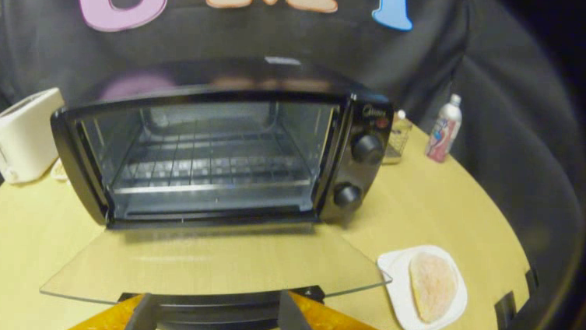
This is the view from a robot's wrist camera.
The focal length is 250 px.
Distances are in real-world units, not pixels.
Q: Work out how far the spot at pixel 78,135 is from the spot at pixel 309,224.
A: 31.1 centimeters
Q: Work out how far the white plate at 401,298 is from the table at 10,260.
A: 56.3 centimeters
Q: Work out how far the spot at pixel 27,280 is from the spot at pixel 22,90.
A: 75.3 centimeters
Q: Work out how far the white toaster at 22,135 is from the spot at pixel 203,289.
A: 45.6 centimeters
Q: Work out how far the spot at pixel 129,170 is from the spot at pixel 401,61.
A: 84.7 centimeters
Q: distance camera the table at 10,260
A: 16.9 centimeters
